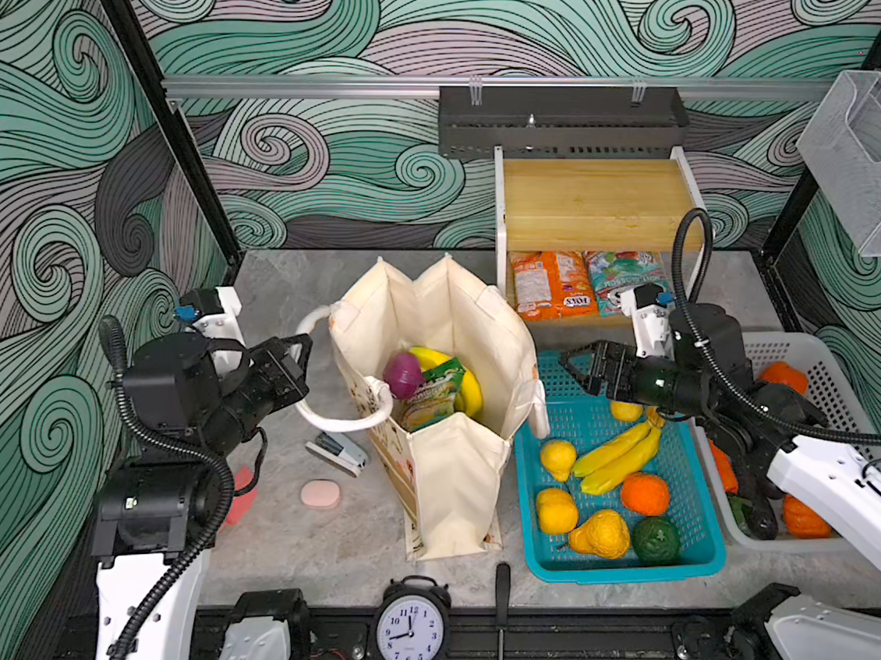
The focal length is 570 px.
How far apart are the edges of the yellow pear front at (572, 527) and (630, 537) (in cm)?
8.2
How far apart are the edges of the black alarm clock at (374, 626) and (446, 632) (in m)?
0.096
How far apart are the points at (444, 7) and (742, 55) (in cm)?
49.9
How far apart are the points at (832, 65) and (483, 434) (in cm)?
87.0
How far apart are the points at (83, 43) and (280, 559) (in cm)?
79.9
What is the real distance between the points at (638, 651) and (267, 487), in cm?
59.4
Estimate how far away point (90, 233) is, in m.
0.830
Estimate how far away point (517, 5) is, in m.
0.875
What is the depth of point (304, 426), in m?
0.612
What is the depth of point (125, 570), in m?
0.407
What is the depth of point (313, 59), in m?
0.953
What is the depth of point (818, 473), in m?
0.488
